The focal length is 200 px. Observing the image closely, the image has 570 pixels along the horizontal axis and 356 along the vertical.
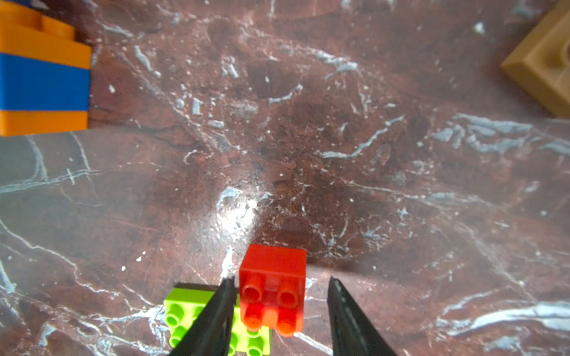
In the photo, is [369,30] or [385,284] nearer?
[369,30]

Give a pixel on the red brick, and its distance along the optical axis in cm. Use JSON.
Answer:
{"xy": [273, 265], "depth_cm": 9.5}

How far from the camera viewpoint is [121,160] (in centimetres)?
10.9

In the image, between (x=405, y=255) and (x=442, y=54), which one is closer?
(x=442, y=54)

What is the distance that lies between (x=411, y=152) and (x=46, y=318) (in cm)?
27.3

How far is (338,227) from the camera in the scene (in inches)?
4.04

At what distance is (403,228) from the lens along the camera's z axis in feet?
0.32

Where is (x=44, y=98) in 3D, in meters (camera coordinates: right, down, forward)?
(-0.099, -0.030, 0.084)

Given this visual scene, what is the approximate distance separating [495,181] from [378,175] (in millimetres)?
49

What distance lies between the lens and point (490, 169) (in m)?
0.09

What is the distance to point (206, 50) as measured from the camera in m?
0.09

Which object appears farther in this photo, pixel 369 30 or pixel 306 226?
pixel 306 226

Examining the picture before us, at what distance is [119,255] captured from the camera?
128 millimetres

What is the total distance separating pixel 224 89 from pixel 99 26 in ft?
0.21

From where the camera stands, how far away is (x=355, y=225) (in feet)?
0.33

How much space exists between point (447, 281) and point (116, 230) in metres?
0.19

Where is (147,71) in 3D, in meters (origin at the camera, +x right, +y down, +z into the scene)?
(-0.063, -0.045, 0.094)

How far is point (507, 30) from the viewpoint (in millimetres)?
73
